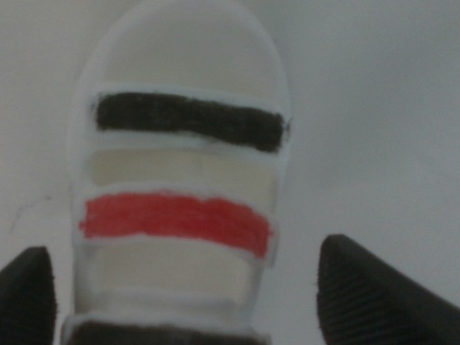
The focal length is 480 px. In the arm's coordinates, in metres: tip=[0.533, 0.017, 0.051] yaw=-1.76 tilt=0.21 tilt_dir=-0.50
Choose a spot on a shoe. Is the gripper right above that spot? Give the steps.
Shoe: pixel (179, 193)
Spot straight below the gripper: (189, 281)
Offset right in the picture ≈ -0.003 m
Offset up in the picture ≈ 0.029 m
Picture right, in the arm's axes = (cos(yaw), sin(yaw)) = (cos(-1.76), sin(-1.76)) = (-0.188, -0.982)
Picture up, in the arm's axes = (-sin(yaw), cos(yaw)) = (0.982, -0.188)
Move = offset right × picture right + offset up × picture up = -0.003 × (-0.188, -0.982) + 0.029 × (0.982, -0.188) = (0.029, -0.003) m
Goal = tip + move = (0.533, 0.017) + (0.029, -0.003) = (0.562, 0.014) m
Distance to move = √(0.029² + (-0.003)²) = 0.029 m
Lined up (within 0.02 m)? 0.029 ≥ 0.02, so no
